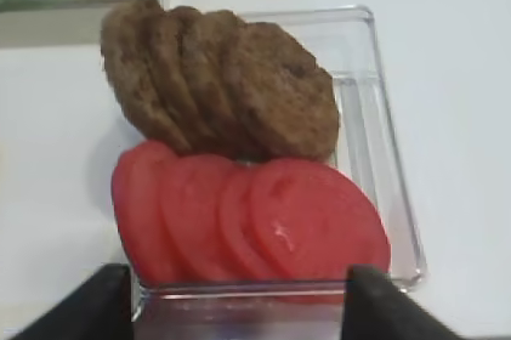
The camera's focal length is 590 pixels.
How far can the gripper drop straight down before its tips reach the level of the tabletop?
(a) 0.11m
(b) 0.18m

(b)

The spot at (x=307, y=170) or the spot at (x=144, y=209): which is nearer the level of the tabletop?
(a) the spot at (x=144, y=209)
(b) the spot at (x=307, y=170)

(b)

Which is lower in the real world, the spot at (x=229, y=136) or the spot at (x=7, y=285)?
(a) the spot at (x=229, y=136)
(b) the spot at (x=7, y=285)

(b)

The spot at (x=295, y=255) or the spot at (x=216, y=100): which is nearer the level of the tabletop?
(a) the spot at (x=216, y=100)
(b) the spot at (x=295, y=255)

(b)

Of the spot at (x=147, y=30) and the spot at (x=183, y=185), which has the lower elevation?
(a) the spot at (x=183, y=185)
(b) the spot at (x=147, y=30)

(a)

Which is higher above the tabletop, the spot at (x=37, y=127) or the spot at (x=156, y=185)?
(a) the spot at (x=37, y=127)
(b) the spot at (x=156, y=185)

(b)

